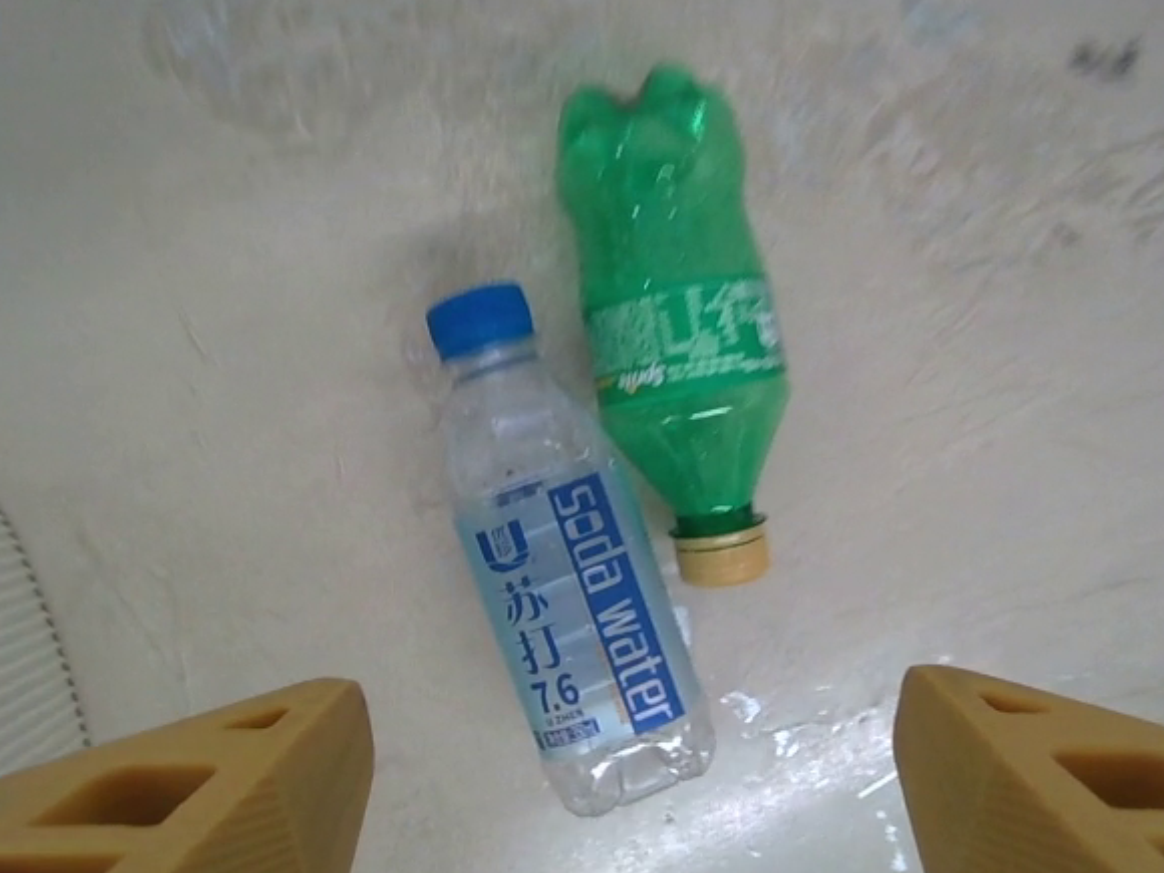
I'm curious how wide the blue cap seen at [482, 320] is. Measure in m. 0.018 m.
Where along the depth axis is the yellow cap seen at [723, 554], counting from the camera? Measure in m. 0.244 m.
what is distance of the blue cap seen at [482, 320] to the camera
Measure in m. 0.238 m.
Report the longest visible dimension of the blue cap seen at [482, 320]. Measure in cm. 3.1 cm.
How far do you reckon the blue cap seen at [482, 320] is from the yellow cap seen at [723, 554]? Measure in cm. 10.4 cm.
